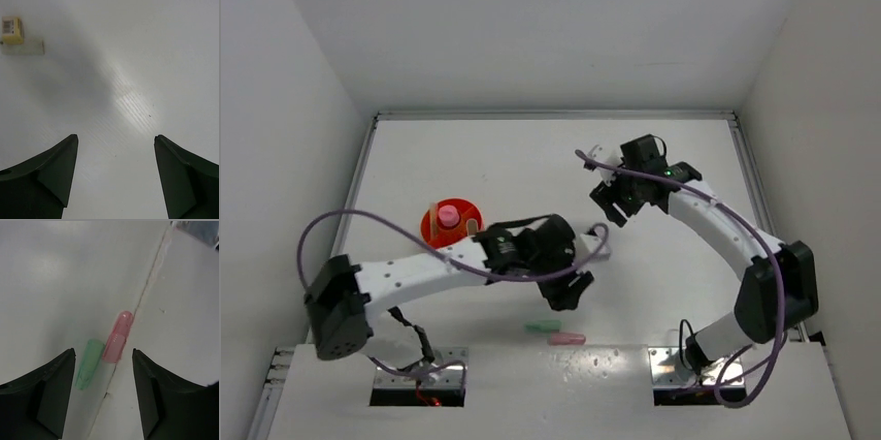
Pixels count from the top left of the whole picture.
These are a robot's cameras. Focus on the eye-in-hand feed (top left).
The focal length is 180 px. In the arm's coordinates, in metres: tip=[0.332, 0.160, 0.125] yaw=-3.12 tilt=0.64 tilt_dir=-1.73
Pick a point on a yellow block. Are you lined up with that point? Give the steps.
Yellow block: pixel (11, 30)
Spot straight below the gripper: (104, 105)
Error right in the picture ≈ -0.117 m
Error up in the picture ≈ 0.105 m
Picture right, in the arm's axes = (cos(yaw), sin(yaw)) = (cos(-3.12), sin(-3.12)) = (-1.000, -0.022)
Picture up, in the arm's axes = (-sin(yaw), cos(yaw)) = (0.022, -1.000)
Move = error right × picture right + error up × picture up = -0.117 × (-1.000, -0.022) + 0.105 × (0.022, -1.000) = (0.119, -0.102) m
Goal = tip + move = (0.332, 0.160) + (0.119, -0.102) = (0.451, 0.058) m
Length of the move = √(0.119² + (-0.102)²) = 0.157 m
Lined up (within 0.02 m)? 0.157 ≥ 0.02, so no
